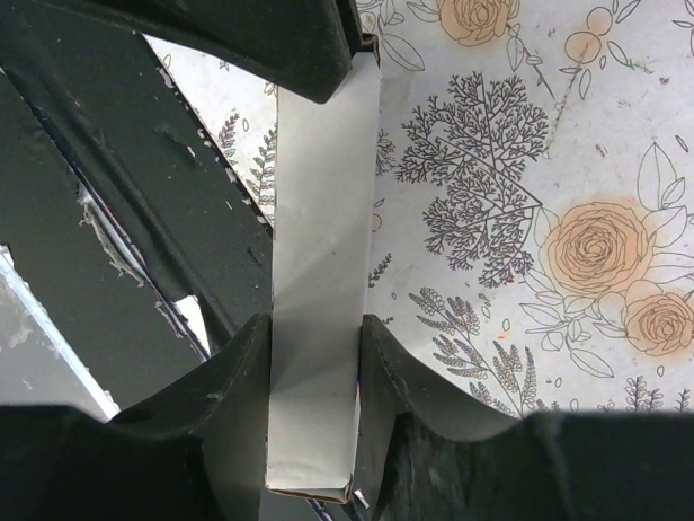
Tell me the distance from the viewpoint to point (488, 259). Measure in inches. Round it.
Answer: About 8 in from the camera.
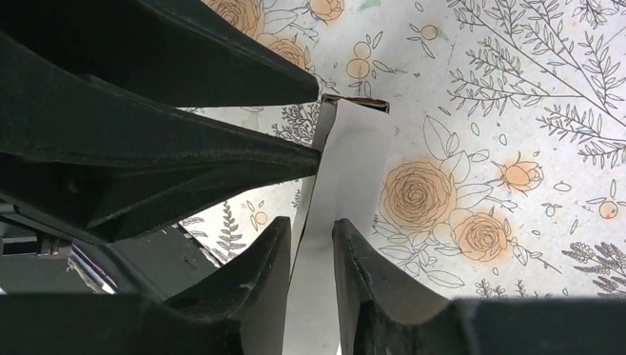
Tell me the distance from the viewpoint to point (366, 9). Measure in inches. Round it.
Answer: About 9 in from the camera.
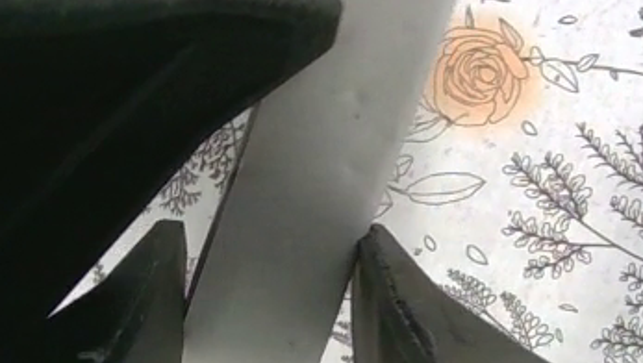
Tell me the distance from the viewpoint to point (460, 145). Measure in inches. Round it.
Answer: About 9 in from the camera.
